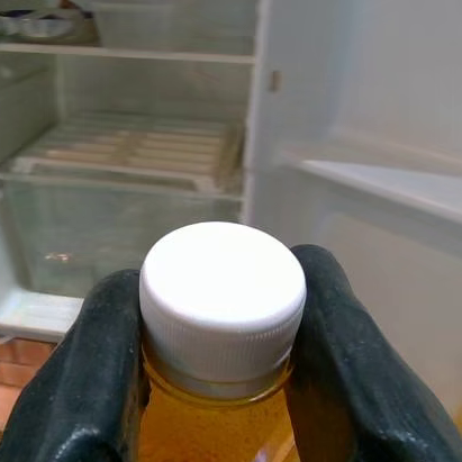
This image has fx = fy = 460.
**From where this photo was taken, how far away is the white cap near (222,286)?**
Depth: 7.3 centimetres.

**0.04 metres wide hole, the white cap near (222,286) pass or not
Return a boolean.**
true

